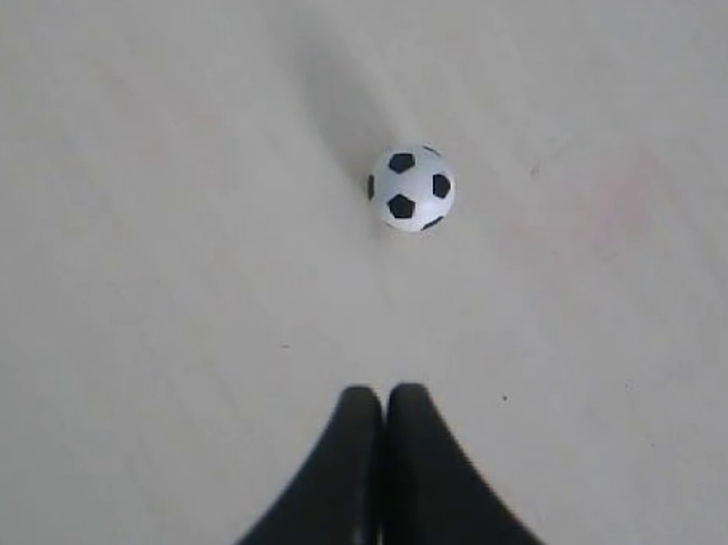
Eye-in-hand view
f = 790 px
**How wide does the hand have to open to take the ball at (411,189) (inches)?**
The ball at (411,189): about 1.4 in.

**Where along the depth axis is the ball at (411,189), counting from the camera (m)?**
Around 0.305 m.

